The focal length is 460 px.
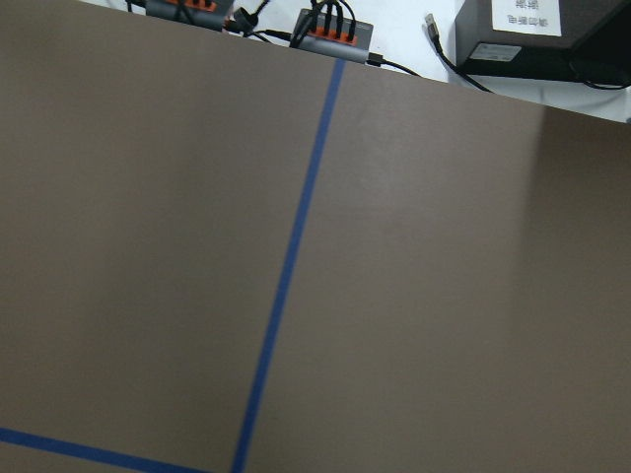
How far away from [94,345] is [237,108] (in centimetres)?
24.9

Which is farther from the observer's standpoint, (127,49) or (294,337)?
(127,49)

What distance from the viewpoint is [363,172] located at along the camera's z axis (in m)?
0.43

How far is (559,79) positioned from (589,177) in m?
0.20

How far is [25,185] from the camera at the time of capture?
0.41 m

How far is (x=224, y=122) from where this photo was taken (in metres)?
0.43

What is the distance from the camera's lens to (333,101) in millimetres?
446

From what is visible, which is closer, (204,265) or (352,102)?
(204,265)

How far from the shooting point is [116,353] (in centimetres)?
39.0

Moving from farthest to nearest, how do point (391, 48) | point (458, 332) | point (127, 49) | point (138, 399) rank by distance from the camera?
point (391, 48), point (127, 49), point (458, 332), point (138, 399)

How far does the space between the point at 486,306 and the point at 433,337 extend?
5.8 cm

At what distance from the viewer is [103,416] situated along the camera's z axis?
37.9 cm

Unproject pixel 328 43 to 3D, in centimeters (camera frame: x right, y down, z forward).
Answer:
(1.4, -22.5, 53.6)

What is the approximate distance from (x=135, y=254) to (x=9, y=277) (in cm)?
10.9

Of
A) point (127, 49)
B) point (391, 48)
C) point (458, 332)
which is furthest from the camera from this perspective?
point (391, 48)

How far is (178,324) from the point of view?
39.7 cm

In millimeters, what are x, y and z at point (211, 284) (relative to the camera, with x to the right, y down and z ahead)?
(-94, 44, 406)

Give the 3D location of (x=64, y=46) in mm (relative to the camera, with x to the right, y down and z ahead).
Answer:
(-244, -183, 440)

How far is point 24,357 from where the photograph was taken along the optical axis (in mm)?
384

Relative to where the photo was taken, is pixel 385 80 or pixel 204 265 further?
pixel 385 80

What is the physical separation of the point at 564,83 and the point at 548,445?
1.429 feet

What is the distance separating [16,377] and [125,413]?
0.10 m

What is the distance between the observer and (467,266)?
1.389ft
